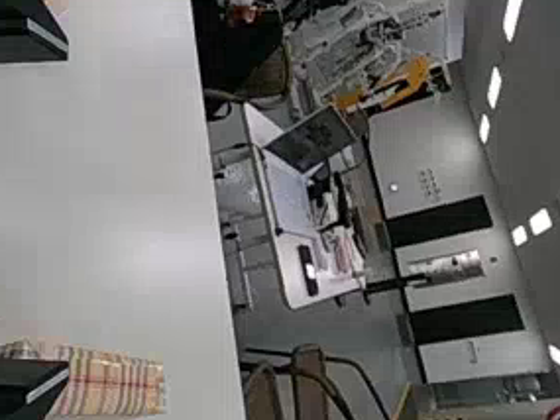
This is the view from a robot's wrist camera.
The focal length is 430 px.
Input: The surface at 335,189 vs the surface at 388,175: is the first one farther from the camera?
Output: no
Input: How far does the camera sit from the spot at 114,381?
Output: 0.22 m
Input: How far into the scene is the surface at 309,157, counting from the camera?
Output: 1.40 m
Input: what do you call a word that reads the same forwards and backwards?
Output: A palindrome
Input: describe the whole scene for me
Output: The view is tilted sideways, with a large white tabletop on the left and a plaid-patterned item near the bottom corner. Beyond it is a second table with a dark-screened monitor or laptop and some clutter, plus chairs nearby. The background has an orange piece of equipment, a pale wall with dark panels and bright ceiling lights.
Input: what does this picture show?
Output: A sideways view of a lab or workshop-like room, with a white table up close and a cluttered desk, chairs and equipment behind it.
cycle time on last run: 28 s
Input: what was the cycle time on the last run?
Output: The last run's cycle time was 28 s.
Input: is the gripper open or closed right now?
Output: The gripper is open, with a wide gap between the two dark fingers at the left edge.
